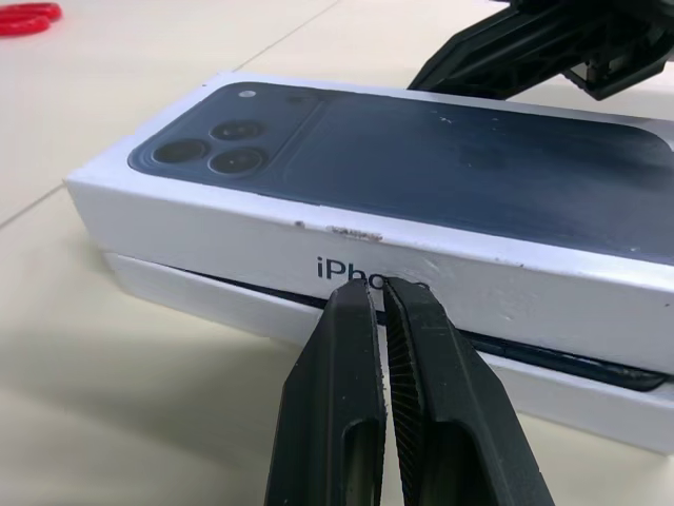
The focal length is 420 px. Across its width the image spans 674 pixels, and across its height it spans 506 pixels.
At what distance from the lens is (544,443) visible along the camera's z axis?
0.11m

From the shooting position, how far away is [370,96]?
0.16m

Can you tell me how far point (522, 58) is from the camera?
14.9 cm

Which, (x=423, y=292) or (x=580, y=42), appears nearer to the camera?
(x=423, y=292)

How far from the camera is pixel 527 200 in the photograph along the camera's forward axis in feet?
0.35

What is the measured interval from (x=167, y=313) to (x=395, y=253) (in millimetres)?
86

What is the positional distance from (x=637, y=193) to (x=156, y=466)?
14.1 centimetres

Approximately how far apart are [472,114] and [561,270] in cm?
7.9

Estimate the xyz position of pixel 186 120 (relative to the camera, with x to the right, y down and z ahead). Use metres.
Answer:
(-0.053, -0.047, 0.145)

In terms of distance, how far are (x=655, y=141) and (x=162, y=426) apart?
169 mm

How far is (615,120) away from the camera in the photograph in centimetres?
13.9

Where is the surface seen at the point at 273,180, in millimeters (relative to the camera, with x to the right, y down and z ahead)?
(-17, -20, 114)

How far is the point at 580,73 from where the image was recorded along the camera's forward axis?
0.16m

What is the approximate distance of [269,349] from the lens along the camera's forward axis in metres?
0.13

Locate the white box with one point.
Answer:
(315, 317)

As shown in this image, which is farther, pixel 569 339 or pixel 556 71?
pixel 556 71

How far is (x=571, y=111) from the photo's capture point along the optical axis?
0.14 meters
